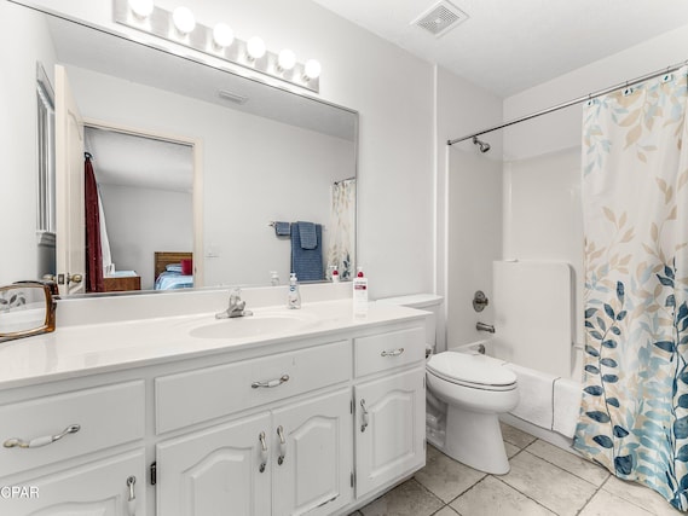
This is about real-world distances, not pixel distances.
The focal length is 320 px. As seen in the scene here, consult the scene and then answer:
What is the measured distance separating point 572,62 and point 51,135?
9.58ft

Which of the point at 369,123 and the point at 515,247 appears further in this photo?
the point at 515,247

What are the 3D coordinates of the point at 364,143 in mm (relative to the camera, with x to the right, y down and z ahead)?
(119, -669, 1859)

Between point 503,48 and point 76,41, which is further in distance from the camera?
point 503,48

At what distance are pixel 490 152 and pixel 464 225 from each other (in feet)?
2.32

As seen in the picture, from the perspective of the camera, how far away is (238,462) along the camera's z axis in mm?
939

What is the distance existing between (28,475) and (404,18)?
2.34m

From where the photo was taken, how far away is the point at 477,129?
2481mm

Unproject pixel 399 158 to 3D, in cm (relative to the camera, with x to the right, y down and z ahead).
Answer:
(35, -63, 203)

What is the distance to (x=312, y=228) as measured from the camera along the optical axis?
1.67 m

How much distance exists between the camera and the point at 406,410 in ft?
4.47

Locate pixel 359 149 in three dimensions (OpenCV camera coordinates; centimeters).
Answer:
(9, -63, 183)

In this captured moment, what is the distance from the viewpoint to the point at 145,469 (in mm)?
803

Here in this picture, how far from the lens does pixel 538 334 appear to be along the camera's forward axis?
2.29 meters

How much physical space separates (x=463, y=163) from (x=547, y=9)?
92 centimetres

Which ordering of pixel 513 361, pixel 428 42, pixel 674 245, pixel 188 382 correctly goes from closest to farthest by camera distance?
pixel 188 382 < pixel 674 245 < pixel 428 42 < pixel 513 361

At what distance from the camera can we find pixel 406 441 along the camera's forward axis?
4.47 ft

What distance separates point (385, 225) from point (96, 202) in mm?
1412

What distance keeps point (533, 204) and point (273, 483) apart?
8.29 ft

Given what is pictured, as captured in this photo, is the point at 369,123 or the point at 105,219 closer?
the point at 105,219

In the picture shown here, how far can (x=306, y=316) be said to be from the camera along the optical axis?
4.54ft

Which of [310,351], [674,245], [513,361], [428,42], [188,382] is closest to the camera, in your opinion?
[188,382]

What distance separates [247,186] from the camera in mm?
1483
